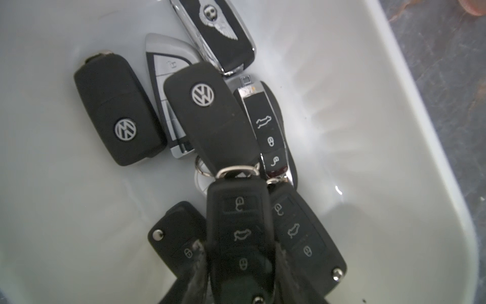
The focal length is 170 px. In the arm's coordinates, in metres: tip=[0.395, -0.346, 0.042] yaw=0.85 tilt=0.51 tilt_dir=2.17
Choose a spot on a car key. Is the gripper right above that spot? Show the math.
Car key: at (239, 228)
Spot straight below the gripper: (241, 250)
Offset right in the picture ~ -0.003 m
Offset up in the picture ~ 0.016 m
Picture right, in the arm's axes = (cos(yaw), sin(yaw)) = (cos(0.85), sin(0.85)) = (0.660, 0.751)
Picture up, in the arm's axes = (-sin(yaw), cos(yaw)) = (-0.751, 0.660)
Move = offset right * picture right + offset up * picture up = -0.003 * (0.660, 0.751) + 0.016 * (-0.751, 0.660) = (-0.014, 0.008) m
New position = tip + move = (0.395, -0.346) + (-0.014, 0.008) = (0.381, -0.338) m
Length of the move = sqrt((-0.014)**2 + 0.008**2) = 0.016 m
Lined up (within 0.02 m)? 0.016 < 0.02, so yes
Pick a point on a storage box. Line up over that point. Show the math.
Storage box: at (394, 157)
Spot straight below the gripper: (241, 250)
Offset right in the picture ~ 0.085 m
Offset up in the picture ~ 0.048 m
Picture right, in the arm's axes = (cos(yaw), sin(yaw)) = (cos(0.85), sin(0.85)) = (0.660, 0.751)
Picture up, in the arm's axes = (-sin(yaw), cos(yaw)) = (-0.751, 0.660)
Move = offset right * picture right + offset up * picture up = 0.085 * (0.660, 0.751) + 0.048 * (-0.751, 0.660) = (0.020, 0.096) m
New position = tip + move = (0.395, -0.346) + (0.020, 0.096) = (0.415, -0.250) m
Length of the move = sqrt(0.020**2 + 0.096**2) = 0.098 m
Lined up before the move (within 0.02 m)? 0.098 >= 0.02, so no
